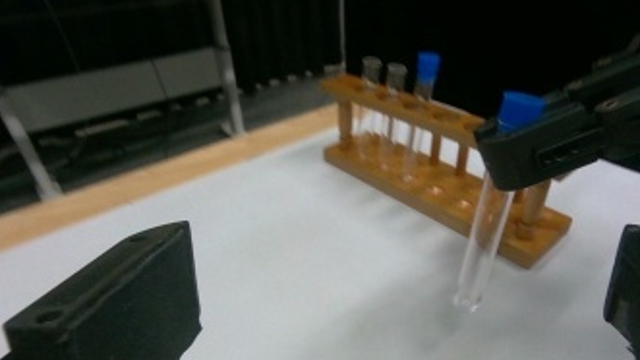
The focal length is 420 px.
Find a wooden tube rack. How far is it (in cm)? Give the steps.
Location: (441, 188)
Opposite edges: (385, 191), (415, 97)
Size in pixels = √((415 - 385)² + (191 - 97)²) = 99 px
Actual size ≈ 8.9 cm
Distance = focal length × actual size / size in pixels = 420 × 8.9 / 99 = 37.8 cm
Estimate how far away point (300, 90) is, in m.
2.424
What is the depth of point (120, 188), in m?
0.445
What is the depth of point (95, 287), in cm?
6.3
